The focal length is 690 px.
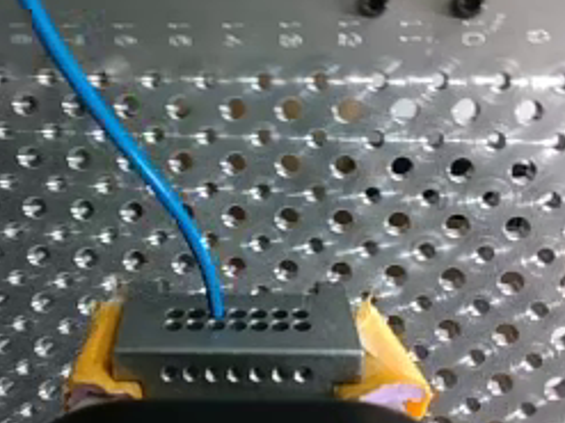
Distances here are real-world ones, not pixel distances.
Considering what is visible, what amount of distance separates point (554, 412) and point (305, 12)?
173 mm

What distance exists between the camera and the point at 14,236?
10.66 inches

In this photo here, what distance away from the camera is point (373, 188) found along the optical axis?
10.07 inches

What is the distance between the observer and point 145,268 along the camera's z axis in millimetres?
268

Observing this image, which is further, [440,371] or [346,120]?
[440,371]

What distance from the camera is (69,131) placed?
0.26 metres

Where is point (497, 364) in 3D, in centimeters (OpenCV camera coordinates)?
(8.0, 5.7, 26.3)

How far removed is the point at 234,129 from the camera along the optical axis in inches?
9.88

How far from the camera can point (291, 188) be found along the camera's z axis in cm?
25.5

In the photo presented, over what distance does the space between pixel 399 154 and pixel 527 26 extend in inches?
2.24

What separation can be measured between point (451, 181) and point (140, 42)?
12.1cm

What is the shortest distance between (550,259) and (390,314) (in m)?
0.06

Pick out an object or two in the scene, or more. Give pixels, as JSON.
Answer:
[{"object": "grey connector", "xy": [236, 334]}, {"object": "blue cable", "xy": [94, 108]}]

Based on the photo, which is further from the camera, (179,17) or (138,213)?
(138,213)

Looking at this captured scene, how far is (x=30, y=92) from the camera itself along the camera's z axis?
25.5 cm

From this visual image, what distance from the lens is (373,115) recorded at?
9.67 inches

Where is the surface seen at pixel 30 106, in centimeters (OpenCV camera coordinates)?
(-9.7, -4.1, 26.0)
